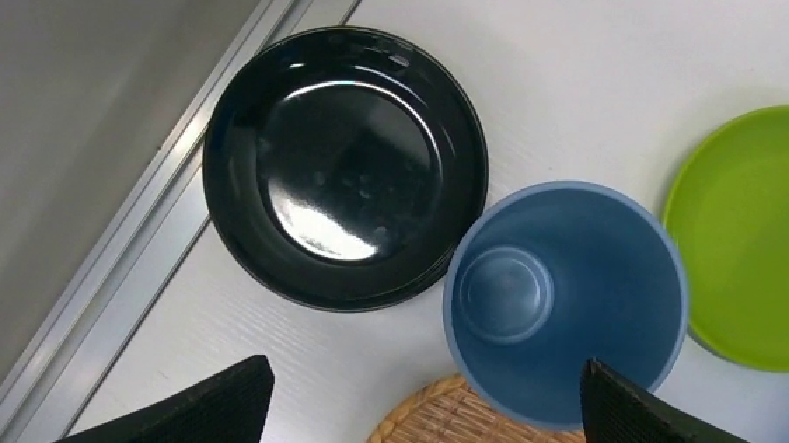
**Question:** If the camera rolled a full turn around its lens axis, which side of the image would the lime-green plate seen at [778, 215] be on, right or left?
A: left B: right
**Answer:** B

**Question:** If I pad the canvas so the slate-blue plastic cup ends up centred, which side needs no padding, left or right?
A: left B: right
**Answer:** A

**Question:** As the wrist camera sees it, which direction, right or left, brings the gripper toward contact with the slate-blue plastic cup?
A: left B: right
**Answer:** B

